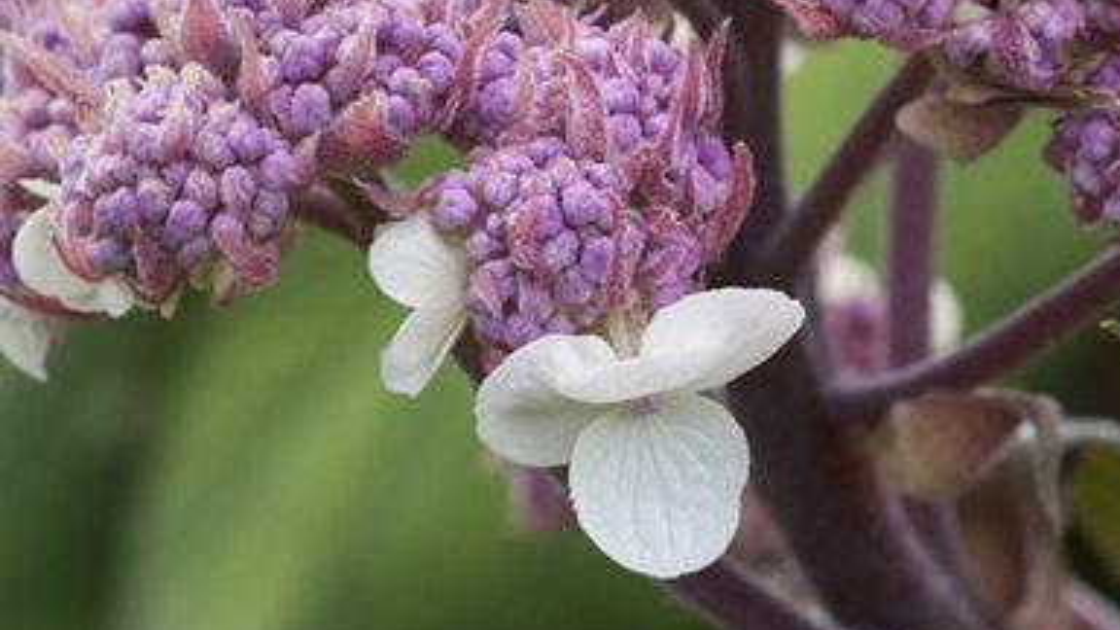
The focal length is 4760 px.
> the white sterile floret at pixel (x=643, y=424), width
Measure in m.
0.020
> Estimate the camera's range to the white sterile floret at pixel (x=643, y=424). Measure in m.
0.332
